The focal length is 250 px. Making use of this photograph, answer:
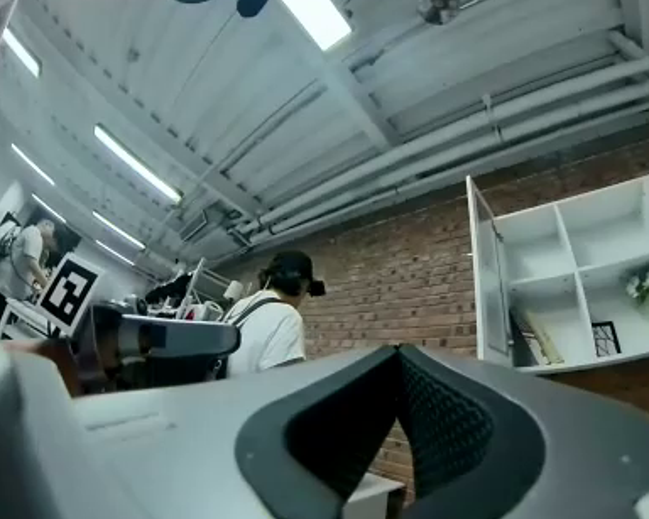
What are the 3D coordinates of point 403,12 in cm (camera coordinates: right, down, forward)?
(33.7, -136.8, 99.3)

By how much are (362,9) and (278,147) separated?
1.398 metres

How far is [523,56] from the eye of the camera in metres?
0.905

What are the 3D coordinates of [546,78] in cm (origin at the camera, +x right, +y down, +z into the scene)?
(130.7, -113.0, 93.4)

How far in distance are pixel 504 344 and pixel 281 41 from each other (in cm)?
203.9

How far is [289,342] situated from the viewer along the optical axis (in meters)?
0.826

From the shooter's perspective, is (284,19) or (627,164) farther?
(284,19)

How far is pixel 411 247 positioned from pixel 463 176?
62.6 cm

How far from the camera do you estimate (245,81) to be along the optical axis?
1.726 m

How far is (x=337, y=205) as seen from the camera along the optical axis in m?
2.107

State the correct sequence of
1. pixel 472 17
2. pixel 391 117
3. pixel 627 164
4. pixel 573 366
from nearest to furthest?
1. pixel 573 366
2. pixel 627 164
3. pixel 472 17
4. pixel 391 117

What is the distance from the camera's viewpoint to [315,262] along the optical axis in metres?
2.407

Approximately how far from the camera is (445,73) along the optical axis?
3.987 feet

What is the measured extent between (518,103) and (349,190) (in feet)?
4.396

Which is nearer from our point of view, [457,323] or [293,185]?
[457,323]

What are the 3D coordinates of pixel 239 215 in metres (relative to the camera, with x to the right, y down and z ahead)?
(-1.111, -0.544, 3.357)

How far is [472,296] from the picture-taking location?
1.162 m

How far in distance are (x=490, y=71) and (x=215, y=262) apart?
15.191ft

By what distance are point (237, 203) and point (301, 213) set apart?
0.999m

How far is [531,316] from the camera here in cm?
71.5

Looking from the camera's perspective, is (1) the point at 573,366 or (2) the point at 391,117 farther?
(2) the point at 391,117

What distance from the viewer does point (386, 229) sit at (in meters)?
1.897

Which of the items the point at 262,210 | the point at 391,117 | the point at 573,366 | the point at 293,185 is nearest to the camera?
the point at 573,366
